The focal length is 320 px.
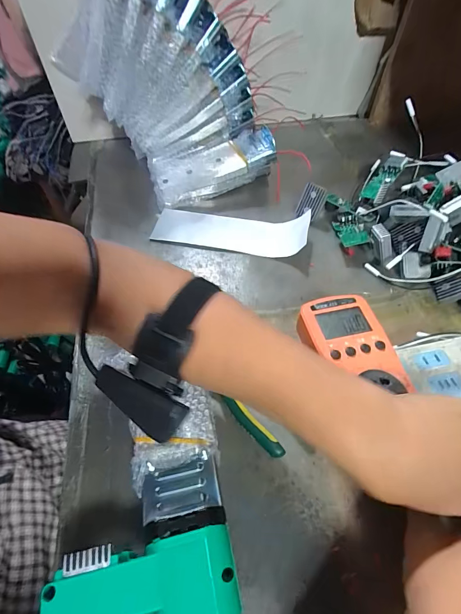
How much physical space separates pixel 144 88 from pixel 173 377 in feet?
1.338

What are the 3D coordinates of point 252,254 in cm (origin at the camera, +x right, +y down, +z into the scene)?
(2.9, -7.0, 42.7)

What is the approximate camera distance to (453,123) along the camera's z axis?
25.24 inches

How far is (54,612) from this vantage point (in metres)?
0.191

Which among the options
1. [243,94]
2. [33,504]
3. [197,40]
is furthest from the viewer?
[243,94]

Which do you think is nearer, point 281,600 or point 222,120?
point 281,600

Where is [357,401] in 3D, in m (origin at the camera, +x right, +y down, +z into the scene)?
(0.076, 0.057, 0.194)

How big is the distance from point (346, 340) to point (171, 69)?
41.8 cm

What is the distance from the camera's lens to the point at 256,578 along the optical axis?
237 millimetres

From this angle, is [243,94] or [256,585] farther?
[243,94]

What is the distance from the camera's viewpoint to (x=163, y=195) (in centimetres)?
48.0

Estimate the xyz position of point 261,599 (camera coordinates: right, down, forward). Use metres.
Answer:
(0.022, 0.209, 0.230)

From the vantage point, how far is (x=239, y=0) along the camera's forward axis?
1.424 ft

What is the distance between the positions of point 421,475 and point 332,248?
0.313 meters

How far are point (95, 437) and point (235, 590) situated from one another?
0.165 metres

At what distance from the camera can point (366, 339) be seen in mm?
278

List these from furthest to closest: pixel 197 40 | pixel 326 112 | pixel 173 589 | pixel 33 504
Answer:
pixel 326 112 > pixel 197 40 > pixel 33 504 > pixel 173 589

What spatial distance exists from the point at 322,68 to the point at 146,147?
321 mm

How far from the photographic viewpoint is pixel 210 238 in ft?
1.443

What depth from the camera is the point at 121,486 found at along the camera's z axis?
0.272 m

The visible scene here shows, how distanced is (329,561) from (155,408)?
17.8cm

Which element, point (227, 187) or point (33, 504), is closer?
point (33, 504)

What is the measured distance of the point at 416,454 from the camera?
0.615 ft
